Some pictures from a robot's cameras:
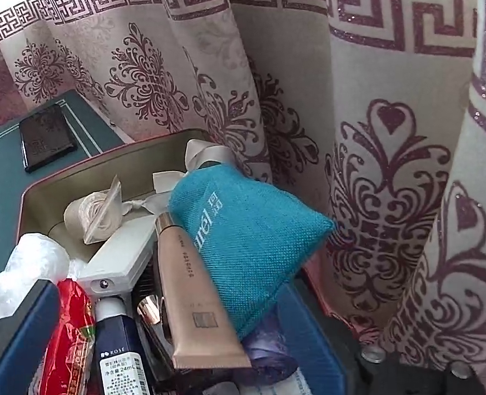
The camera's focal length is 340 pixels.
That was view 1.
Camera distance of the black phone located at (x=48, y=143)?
0.405 m
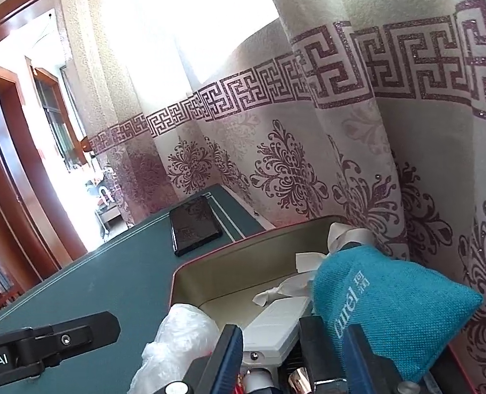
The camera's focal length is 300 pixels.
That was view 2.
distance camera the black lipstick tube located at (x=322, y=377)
0.119 m
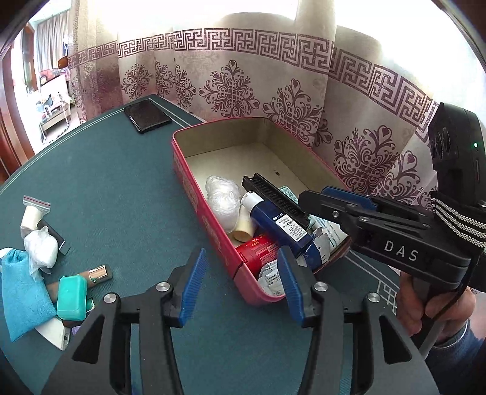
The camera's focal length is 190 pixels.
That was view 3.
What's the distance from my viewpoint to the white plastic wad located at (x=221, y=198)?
0.197 m
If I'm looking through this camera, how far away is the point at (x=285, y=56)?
0.203 m
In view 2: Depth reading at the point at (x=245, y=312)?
0.272 m
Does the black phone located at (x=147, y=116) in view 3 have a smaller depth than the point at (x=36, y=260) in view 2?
yes
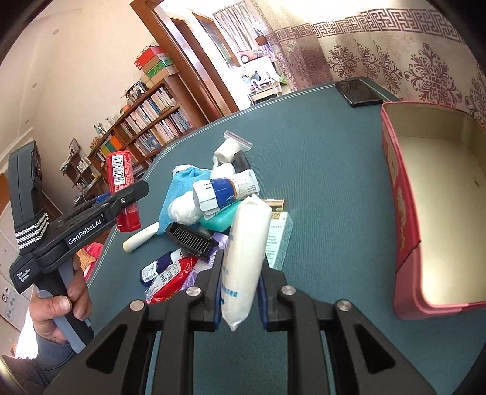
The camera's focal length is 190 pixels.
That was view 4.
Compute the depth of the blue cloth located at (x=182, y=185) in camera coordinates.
0.275 m
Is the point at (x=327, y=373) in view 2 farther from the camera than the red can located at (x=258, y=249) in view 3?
no
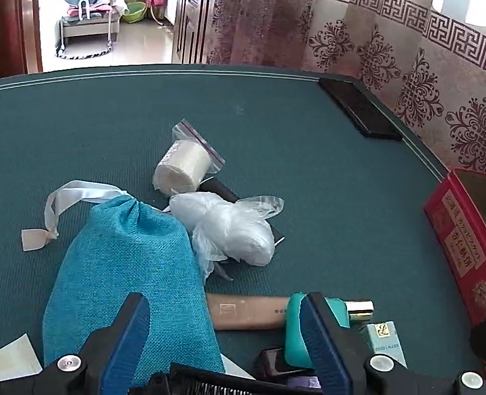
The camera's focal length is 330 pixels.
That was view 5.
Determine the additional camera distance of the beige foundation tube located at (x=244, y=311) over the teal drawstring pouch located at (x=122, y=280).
0.043 m
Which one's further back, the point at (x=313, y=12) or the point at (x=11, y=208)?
the point at (x=313, y=12)
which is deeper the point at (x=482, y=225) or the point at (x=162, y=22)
the point at (x=162, y=22)
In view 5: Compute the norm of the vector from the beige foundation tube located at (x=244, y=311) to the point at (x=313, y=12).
0.568 m
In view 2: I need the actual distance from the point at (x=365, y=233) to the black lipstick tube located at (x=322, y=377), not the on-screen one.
0.117 m
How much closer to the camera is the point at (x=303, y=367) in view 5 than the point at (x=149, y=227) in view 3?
0.047 m
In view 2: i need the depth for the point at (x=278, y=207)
0.404 m
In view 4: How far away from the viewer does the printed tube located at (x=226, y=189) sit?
0.210 m
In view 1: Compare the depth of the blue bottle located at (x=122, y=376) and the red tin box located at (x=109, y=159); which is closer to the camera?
the blue bottle
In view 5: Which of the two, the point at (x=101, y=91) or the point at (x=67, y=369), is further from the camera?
the point at (x=101, y=91)
